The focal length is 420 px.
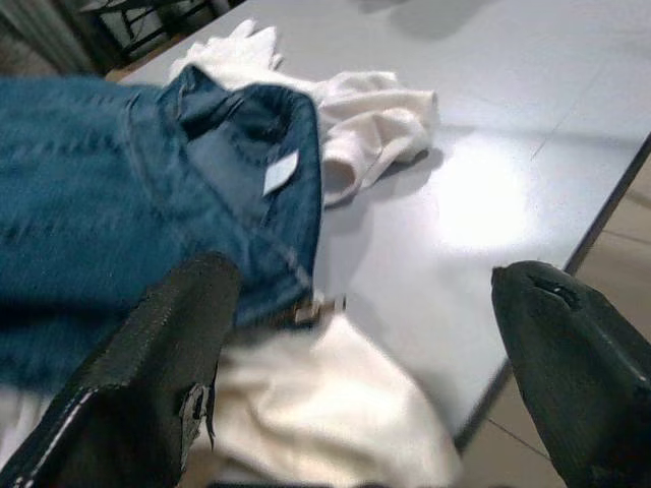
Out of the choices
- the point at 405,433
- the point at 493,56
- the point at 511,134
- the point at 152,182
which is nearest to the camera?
the point at 405,433

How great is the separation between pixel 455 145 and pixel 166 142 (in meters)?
0.17

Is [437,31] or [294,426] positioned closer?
[294,426]

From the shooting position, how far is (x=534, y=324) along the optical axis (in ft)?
0.27

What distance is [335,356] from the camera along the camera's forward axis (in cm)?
16.8

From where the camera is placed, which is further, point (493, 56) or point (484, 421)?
point (493, 56)

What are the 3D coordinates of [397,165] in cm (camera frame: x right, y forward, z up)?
(4.3, 25.5, 4.9)

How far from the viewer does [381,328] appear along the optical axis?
180mm

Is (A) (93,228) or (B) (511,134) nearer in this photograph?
(A) (93,228)

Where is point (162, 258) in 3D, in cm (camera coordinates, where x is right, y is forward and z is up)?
(-6.2, 15.4, -0.6)

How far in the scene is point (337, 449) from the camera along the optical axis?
13.8 cm

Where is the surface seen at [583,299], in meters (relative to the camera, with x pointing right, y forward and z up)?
(0.046, 0.072, -0.010)

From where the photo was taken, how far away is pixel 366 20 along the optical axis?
0.47 meters

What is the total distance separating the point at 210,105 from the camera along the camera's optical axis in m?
0.28

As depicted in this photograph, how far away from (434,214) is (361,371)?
97mm

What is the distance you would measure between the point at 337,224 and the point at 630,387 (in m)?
0.18

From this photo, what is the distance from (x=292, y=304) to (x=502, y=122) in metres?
0.18

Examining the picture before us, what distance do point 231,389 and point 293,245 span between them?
0.07 meters

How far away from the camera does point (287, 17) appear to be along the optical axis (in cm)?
58.3

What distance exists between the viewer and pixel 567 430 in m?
0.07

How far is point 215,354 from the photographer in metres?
0.09

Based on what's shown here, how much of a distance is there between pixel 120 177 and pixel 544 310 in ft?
0.58

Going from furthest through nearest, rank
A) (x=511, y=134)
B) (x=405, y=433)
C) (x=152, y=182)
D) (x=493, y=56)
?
(x=493, y=56)
(x=511, y=134)
(x=152, y=182)
(x=405, y=433)
